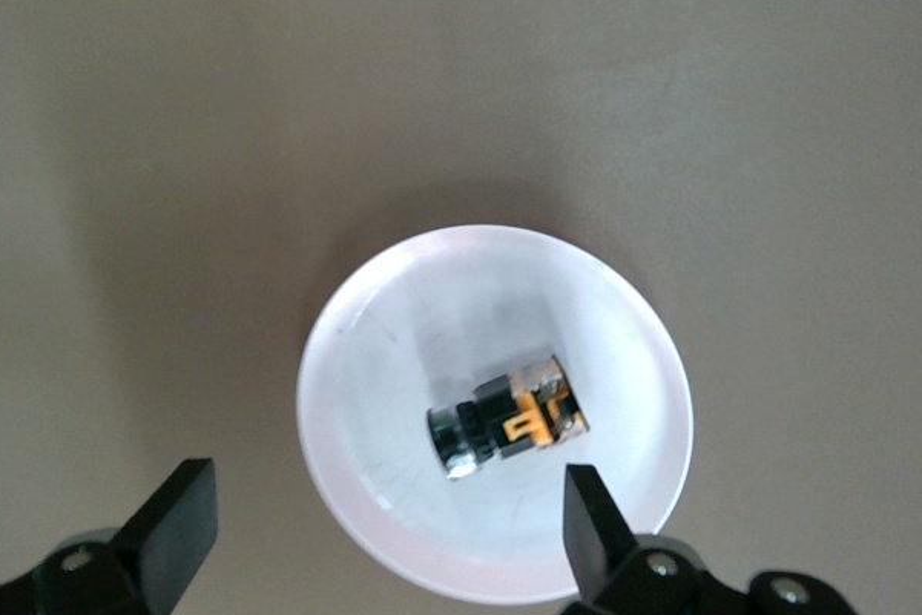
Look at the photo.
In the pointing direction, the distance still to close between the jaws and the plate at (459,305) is 129 millimetres.
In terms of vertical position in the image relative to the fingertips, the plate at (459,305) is further up.
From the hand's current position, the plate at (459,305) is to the right.
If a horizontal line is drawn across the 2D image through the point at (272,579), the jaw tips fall above it.
